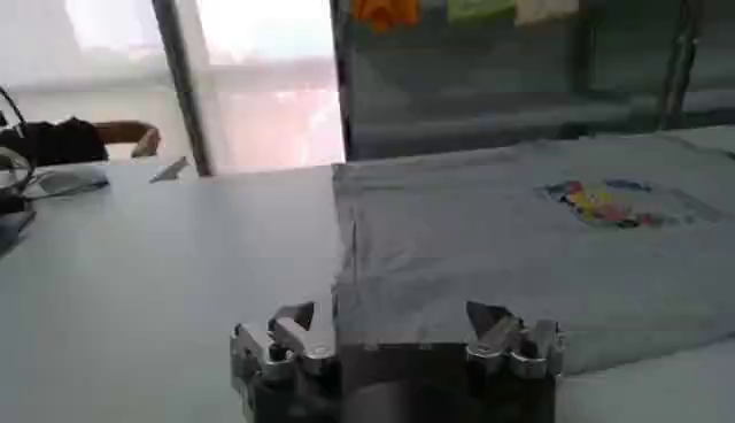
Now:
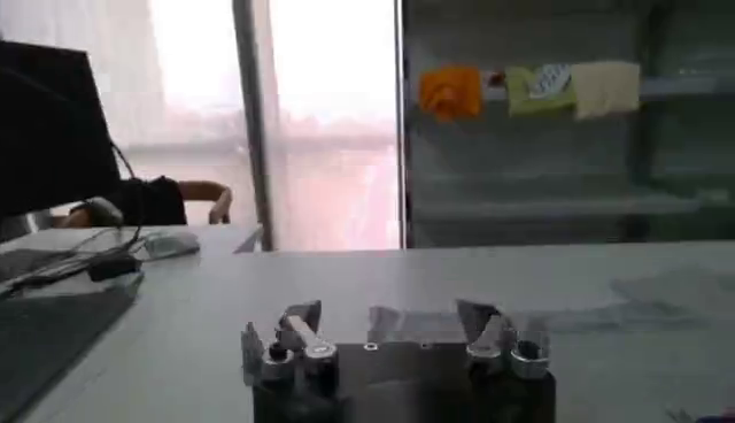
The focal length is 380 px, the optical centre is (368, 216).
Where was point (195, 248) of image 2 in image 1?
[103, 182]
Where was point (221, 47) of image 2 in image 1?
out of view
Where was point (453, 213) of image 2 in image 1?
[395, 132]
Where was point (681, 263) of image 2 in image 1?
[611, 154]
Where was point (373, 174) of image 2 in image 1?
[313, 101]
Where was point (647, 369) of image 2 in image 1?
[574, 247]
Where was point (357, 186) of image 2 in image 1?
[297, 116]
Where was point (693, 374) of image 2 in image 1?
[615, 246]
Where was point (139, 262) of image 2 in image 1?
[28, 200]
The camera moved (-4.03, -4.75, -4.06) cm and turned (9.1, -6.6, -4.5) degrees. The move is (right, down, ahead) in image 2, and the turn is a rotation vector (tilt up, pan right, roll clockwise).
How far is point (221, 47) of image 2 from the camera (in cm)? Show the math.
In image 1: out of view, so can't triangulate
Depth by eye ~ 175.6 cm
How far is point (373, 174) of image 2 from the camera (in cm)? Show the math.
In image 1: (313, 101)
Lens distortion: small
Without the rotation = (313, 101) rotated by (-9.1, 6.6, 4.5) degrees = (365, 163)
Shift in y = 163 - 174 = -11 px
Pixels from centre = 163 - 216 = -53 px
Depth = (focal length * move down - pixels from centre * move ahead) / shift = (380 * (-4.75) - (-53) * (-4.06)) / (-11) = (-1805 - 215.18) / (-11) = -2020.18 / (-11) = 183.7 cm
